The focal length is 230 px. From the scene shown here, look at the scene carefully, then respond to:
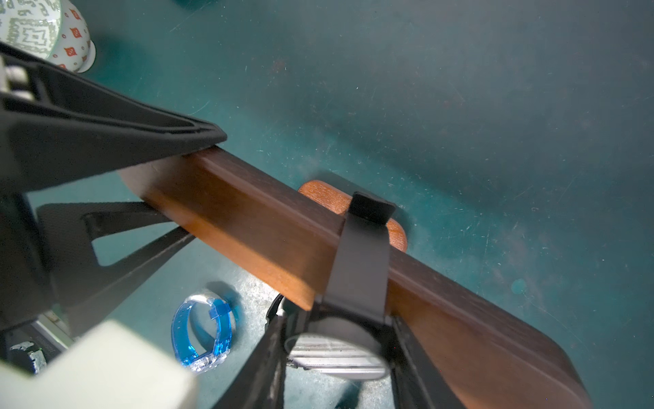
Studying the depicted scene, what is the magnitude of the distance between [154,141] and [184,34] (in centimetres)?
31.8

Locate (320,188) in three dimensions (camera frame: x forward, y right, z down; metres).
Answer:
(0.248, -0.015, -0.011)

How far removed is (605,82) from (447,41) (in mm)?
155

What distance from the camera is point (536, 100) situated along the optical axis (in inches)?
9.24

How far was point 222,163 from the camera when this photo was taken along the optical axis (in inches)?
4.44

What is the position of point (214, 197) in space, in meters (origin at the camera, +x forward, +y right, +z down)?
(0.114, -0.060, -0.001)

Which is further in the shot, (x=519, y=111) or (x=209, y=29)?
(x=209, y=29)

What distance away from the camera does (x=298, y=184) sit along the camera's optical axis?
0.893 feet

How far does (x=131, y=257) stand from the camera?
0.113 meters

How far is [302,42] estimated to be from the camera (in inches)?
11.10

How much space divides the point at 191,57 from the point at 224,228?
30.0cm

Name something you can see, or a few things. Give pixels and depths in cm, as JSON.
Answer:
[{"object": "blue watch", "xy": [203, 332], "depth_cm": 28.1}, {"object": "green mat", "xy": [460, 106], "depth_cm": 24.7}, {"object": "black strap", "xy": [357, 265], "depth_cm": 9.0}]

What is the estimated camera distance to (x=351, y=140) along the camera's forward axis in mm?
265

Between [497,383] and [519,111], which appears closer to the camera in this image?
[497,383]

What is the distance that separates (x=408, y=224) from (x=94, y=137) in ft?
0.790

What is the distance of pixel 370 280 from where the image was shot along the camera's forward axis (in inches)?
3.38

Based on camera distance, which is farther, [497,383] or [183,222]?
[183,222]

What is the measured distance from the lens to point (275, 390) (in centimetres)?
8.0
